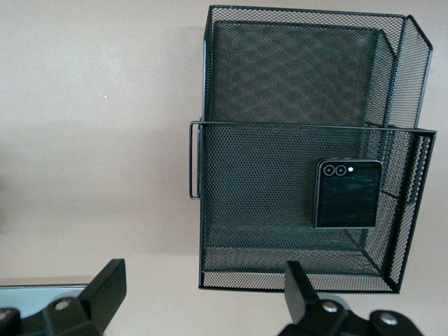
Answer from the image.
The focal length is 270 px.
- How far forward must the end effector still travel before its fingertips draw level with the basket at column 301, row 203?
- About 16 cm.
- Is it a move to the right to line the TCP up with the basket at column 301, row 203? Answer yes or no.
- Yes.
